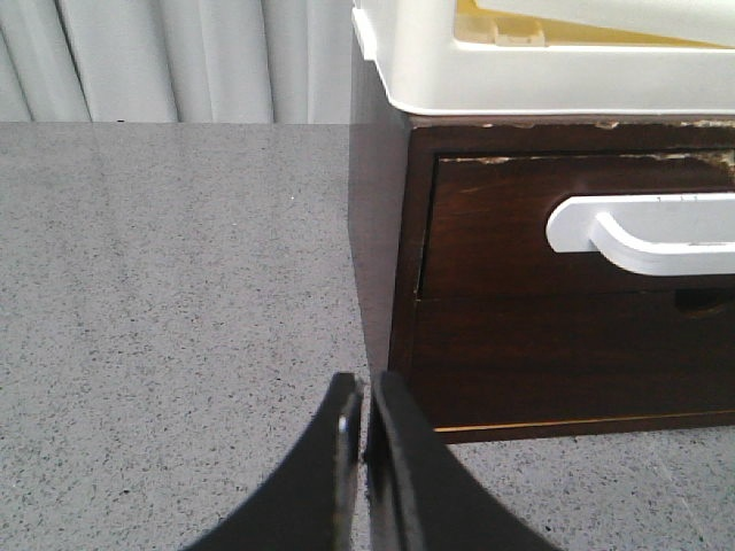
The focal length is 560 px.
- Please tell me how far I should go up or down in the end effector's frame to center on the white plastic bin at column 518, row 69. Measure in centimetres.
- Move 6.0 centimetres up.
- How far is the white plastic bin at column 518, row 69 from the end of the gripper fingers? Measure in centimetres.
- It measures 16.9 centimetres.
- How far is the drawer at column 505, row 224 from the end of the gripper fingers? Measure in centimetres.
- It measures 16.8 centimetres.
